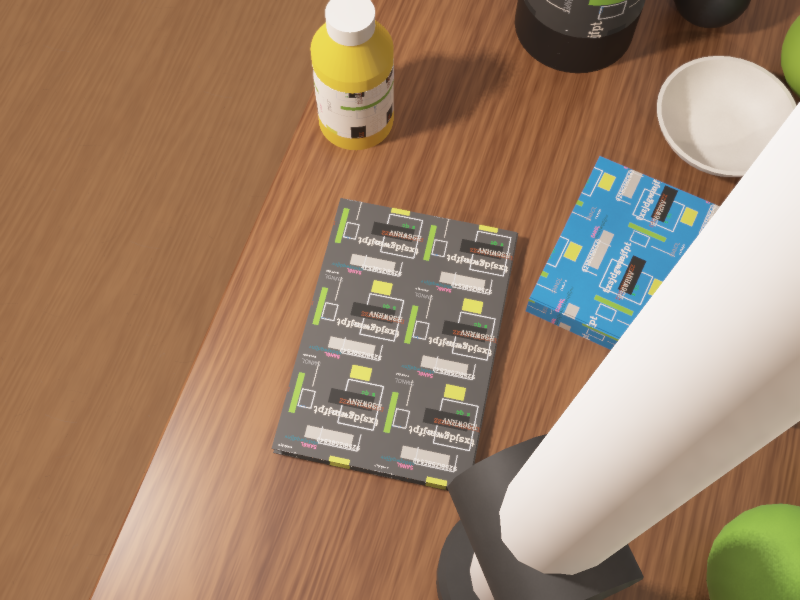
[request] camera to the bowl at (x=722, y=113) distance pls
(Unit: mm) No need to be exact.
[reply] 716 millimeters.
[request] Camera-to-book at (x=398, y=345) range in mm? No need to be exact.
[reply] 636 millimeters.
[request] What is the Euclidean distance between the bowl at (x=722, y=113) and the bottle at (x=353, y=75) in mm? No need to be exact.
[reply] 270 millimeters.
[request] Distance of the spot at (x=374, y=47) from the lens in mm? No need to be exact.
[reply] 628 millimeters.
